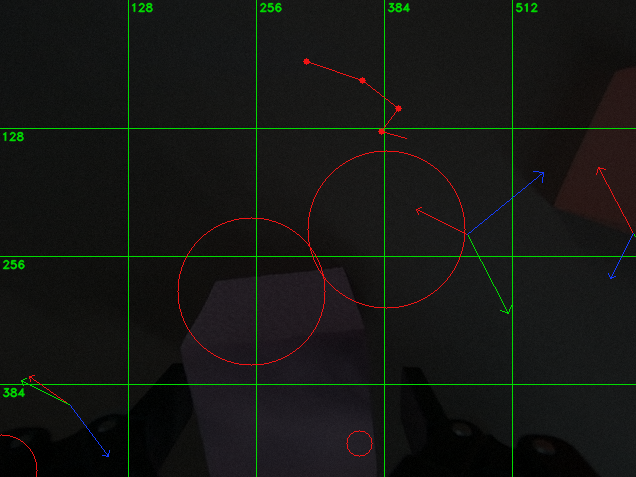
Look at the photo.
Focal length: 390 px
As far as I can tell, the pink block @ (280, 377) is 4.9 inches from the camera.
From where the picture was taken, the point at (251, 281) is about 6.8 inches away.
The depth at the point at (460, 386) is 7.8 inches.
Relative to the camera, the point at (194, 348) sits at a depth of 4.8 inches.
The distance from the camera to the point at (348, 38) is 6.0 inches.
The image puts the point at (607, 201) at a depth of 5.9 inches.
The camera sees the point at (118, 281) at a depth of 6.8 inches.
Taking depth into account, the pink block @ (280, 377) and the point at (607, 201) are 5.6 inches apart.
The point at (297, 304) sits 5.7 inches from the camera.
